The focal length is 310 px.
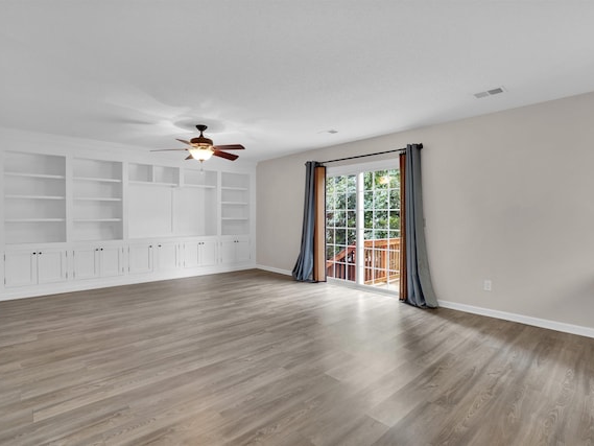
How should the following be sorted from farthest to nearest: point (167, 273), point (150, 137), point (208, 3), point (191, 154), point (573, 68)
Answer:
point (167, 273) → point (150, 137) → point (191, 154) → point (573, 68) → point (208, 3)

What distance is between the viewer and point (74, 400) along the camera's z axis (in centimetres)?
228

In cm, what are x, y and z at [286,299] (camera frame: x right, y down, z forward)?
(-16, 121, 500)

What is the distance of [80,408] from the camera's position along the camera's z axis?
218 centimetres

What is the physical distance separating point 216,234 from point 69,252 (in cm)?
279

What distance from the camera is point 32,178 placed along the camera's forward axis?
18.2ft

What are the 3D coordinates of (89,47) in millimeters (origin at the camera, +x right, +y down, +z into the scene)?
(-1629, -1379, 2514)

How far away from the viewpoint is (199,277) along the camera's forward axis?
6.84 metres

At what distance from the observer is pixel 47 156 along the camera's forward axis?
559 centimetres

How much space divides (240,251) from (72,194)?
3.56 m

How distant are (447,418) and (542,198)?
2944mm

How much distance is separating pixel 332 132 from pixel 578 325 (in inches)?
156

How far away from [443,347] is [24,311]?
210 inches

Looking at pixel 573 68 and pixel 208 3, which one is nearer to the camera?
pixel 208 3

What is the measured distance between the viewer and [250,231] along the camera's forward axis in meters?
7.95

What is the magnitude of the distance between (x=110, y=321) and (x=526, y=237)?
524 centimetres

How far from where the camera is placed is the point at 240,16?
6.97 ft

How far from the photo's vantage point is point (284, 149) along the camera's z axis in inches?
251

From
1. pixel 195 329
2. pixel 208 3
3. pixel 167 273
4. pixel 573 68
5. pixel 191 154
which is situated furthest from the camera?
pixel 167 273

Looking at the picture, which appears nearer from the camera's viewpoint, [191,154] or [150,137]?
[191,154]

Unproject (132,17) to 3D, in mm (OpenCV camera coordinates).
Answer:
(-1110, -1389, 2151)

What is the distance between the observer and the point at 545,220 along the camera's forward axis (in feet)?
11.8

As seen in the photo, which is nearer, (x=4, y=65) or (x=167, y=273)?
(x=4, y=65)
